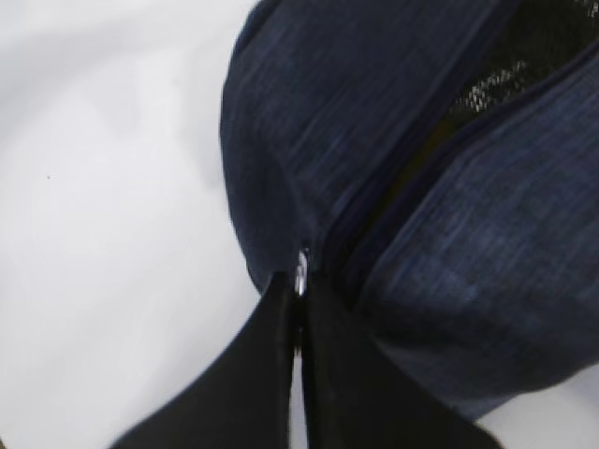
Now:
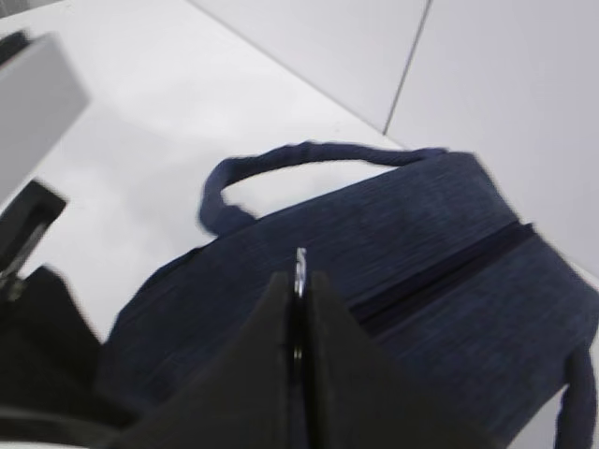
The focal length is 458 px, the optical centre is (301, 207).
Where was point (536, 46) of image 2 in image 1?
out of view
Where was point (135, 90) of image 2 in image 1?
out of view
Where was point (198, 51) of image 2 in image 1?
out of view
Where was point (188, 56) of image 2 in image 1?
out of view
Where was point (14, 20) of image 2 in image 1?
out of view
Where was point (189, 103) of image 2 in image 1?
out of view
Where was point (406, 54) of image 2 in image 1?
out of view
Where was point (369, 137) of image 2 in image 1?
out of view
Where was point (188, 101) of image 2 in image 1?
out of view
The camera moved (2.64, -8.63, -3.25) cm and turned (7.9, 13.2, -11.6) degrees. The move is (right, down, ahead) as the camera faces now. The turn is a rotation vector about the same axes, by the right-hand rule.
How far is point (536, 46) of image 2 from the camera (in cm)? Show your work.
In image 1: out of view, so can't triangulate
Depth ≈ 37.6 cm
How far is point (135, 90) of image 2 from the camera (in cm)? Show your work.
In image 1: out of view, so can't triangulate
Depth ≈ 59.7 cm
